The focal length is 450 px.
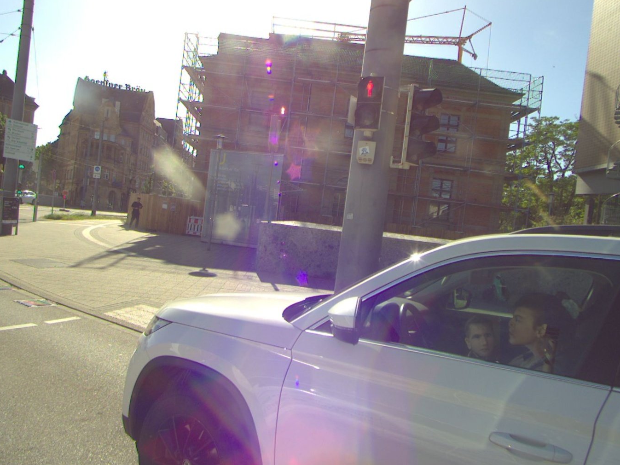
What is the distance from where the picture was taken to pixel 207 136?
2916cm

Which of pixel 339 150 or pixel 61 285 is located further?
pixel 339 150

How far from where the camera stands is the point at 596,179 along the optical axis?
34329 millimetres

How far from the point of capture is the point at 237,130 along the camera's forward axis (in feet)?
96.1

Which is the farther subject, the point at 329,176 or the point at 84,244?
the point at 329,176

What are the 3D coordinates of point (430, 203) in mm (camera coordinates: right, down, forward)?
(7729, -1833, 29944)

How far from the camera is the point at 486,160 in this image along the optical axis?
29.9 meters

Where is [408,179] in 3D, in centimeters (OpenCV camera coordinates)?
(632, -330, 2986)

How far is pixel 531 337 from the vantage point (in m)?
2.99

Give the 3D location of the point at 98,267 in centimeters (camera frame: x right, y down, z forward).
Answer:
(-504, 80, 1052)

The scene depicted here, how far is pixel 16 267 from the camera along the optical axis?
9531mm

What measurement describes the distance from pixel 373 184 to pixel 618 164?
91.4 feet

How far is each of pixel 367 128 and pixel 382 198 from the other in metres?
0.76

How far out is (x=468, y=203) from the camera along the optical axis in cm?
2889

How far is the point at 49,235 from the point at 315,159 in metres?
16.5

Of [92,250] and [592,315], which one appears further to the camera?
[92,250]

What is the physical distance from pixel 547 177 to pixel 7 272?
70235 mm

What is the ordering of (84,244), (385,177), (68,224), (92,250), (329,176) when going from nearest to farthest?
(385,177)
(92,250)
(84,244)
(68,224)
(329,176)

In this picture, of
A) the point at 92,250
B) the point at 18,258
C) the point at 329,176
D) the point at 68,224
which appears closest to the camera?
the point at 18,258

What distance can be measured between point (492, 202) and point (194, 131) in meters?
19.5

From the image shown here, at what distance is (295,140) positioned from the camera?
95.9ft

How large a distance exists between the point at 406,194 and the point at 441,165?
298 centimetres

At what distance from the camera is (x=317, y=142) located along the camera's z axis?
1129 inches
